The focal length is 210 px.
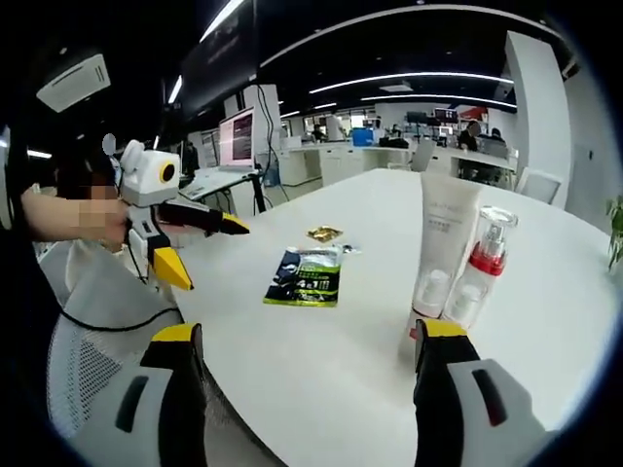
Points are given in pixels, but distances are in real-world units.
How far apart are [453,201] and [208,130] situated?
581.4 cm

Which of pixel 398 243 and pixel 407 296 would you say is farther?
pixel 398 243

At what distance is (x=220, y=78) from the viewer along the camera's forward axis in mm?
525

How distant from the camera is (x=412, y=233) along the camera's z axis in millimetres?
435

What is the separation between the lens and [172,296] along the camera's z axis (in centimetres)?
34.6

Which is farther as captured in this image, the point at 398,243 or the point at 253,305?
the point at 398,243

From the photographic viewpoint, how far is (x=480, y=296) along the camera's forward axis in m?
0.109

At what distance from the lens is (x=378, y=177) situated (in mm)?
950

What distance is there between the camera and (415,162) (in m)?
1.889

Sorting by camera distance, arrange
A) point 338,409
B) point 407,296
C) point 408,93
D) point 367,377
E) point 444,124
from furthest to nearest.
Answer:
point 408,93, point 444,124, point 407,296, point 367,377, point 338,409

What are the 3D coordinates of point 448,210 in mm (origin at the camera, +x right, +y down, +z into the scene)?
(127, -22, 156)

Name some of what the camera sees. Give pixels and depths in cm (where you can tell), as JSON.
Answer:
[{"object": "tube", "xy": [446, 229], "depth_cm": 16.2}, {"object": "mesh chair", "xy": [88, 360]}]

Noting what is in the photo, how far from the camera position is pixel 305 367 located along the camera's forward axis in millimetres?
204

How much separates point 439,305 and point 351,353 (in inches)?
4.92

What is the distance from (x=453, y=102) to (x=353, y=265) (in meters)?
6.835

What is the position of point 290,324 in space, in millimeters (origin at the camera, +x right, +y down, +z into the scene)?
(-25, 126, 267)

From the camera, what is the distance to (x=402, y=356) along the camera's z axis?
0.192 metres

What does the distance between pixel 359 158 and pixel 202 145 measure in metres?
4.266
